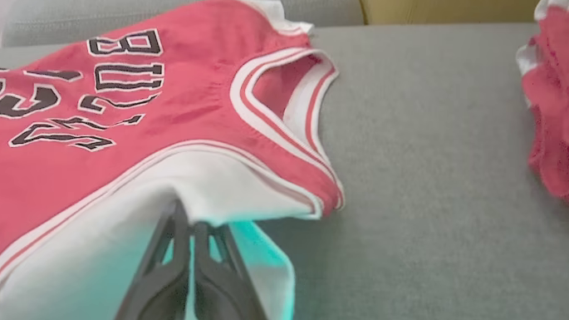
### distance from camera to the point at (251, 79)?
27.2 cm

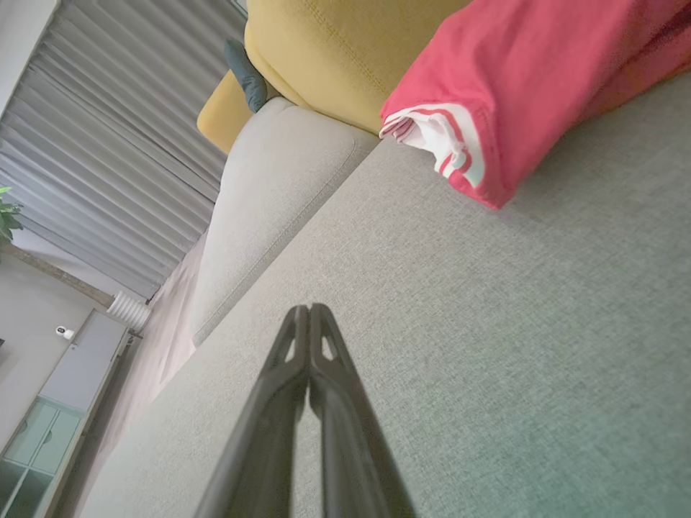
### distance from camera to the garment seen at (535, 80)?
18.8 cm

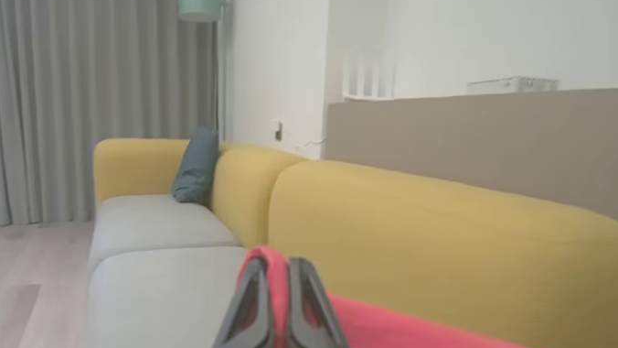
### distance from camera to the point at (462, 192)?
93.4 cm

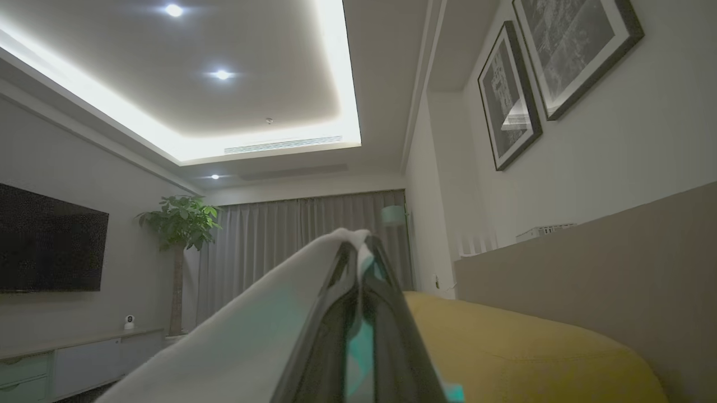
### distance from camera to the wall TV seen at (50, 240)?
198.6 cm

